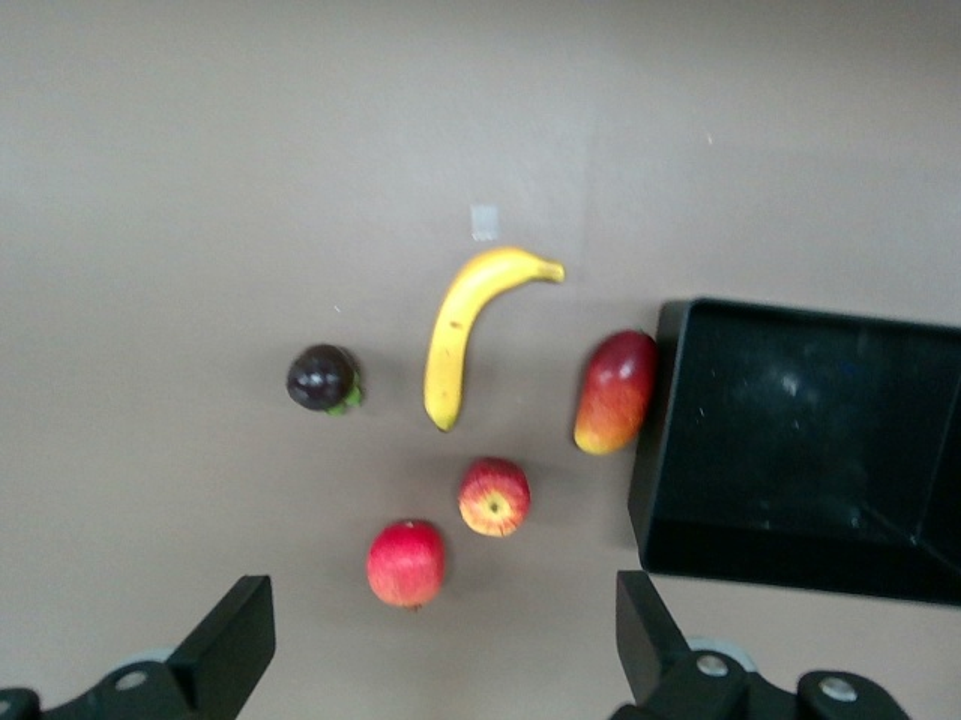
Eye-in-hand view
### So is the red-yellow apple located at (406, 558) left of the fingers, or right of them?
left

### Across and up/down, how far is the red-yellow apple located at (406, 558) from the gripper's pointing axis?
left: 2.5 in and down: 5.8 in

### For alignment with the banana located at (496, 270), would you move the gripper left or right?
right

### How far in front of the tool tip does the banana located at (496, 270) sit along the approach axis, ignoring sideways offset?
14.4 in

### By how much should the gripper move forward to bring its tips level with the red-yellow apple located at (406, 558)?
14.3 in

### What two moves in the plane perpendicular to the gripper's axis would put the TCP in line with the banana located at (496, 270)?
right: 0.8 in and up: 4.6 in

